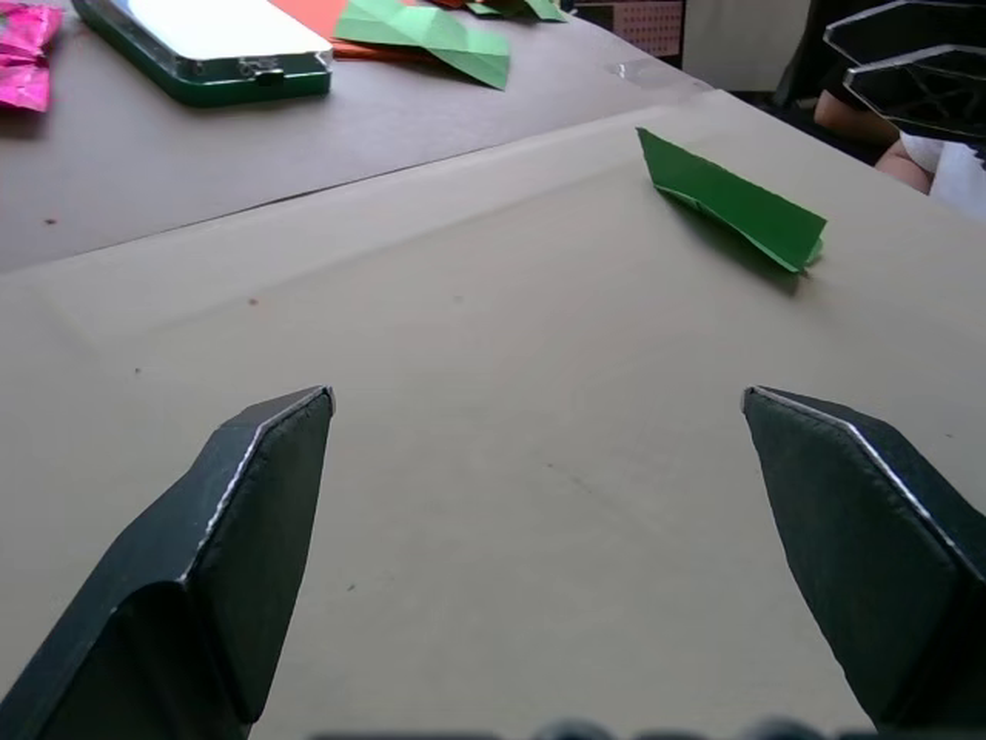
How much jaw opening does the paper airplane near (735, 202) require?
About 30 millimetres
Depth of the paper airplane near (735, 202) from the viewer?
About 374 millimetres
